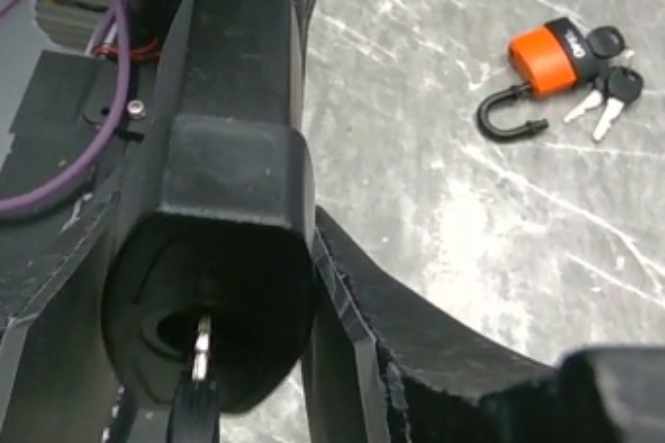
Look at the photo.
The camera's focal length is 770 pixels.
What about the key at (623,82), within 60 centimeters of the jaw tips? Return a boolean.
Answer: true
